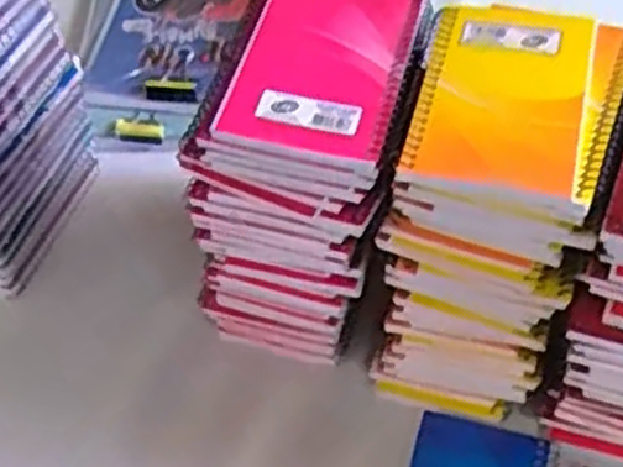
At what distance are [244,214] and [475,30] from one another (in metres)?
0.162

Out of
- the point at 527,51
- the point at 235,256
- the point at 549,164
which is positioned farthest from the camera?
the point at 235,256

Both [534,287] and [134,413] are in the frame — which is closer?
[534,287]

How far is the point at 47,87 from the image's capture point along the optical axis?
2.062ft

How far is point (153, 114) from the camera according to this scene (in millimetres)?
765

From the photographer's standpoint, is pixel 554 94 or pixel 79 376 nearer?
pixel 554 94

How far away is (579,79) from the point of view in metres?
0.475

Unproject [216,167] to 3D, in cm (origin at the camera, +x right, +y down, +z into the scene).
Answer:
(-4.9, -3.4, 49.3)

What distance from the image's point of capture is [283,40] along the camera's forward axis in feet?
1.647

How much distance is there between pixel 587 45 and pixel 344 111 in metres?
0.134

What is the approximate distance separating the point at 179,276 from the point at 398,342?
0.544 ft

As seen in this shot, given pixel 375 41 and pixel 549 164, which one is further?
pixel 375 41

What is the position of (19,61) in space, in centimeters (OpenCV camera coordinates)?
(-17.9, -10.6, 58.5)

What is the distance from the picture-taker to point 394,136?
45.5cm

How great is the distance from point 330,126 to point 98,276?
0.264 m

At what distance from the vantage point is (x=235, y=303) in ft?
2.008

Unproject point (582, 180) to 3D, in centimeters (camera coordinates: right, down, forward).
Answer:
(12.5, -2.4, 43.3)

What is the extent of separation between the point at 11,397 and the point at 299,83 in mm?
300

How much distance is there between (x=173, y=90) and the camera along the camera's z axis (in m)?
0.774

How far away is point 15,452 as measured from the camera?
0.588 m

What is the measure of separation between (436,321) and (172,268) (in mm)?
195

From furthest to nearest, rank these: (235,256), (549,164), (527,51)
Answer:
(235,256)
(527,51)
(549,164)

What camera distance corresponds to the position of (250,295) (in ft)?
1.993
